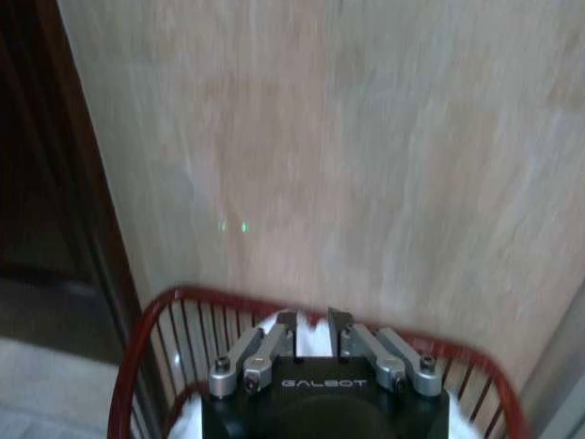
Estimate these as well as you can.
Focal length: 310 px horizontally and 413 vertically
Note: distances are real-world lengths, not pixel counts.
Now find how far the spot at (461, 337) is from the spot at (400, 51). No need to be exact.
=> roughly 24cm
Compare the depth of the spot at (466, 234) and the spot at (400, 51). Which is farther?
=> the spot at (466, 234)
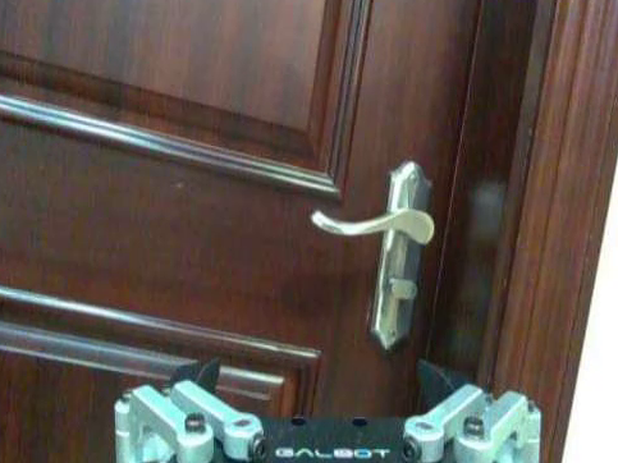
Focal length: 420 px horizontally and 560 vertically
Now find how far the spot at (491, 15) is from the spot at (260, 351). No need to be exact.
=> roughly 34cm
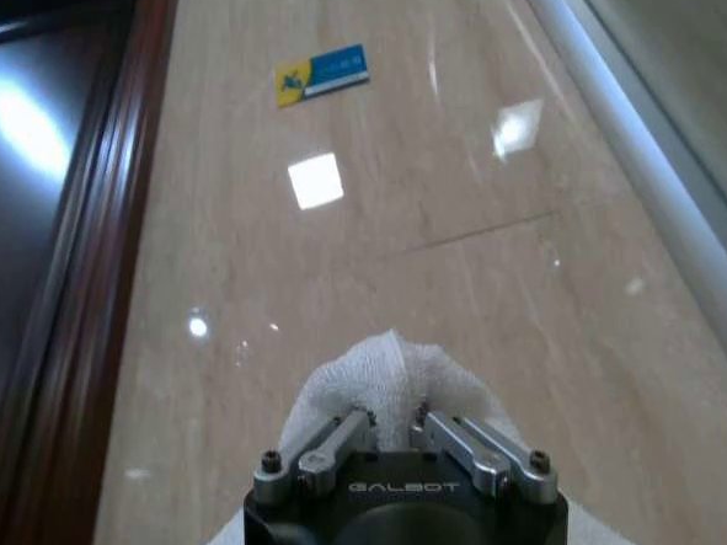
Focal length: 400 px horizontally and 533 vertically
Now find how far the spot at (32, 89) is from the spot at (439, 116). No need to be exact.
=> roughly 84cm
